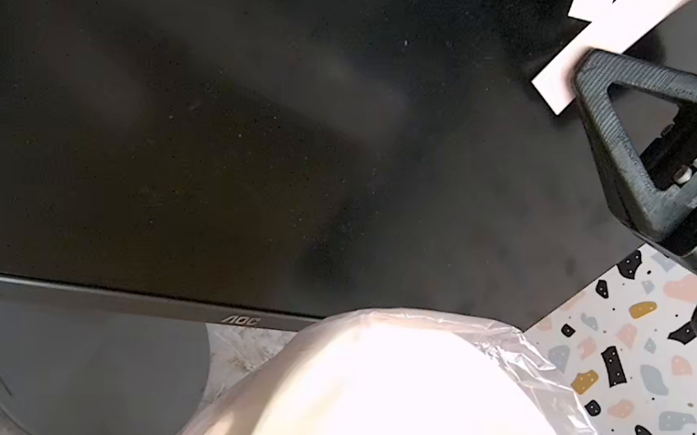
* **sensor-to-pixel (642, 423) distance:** 28.5 inches
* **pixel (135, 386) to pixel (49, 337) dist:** 2.9 inches
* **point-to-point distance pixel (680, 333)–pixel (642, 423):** 4.8 inches
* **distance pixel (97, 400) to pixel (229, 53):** 12.8 inches
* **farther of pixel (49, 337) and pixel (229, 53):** pixel (49, 337)
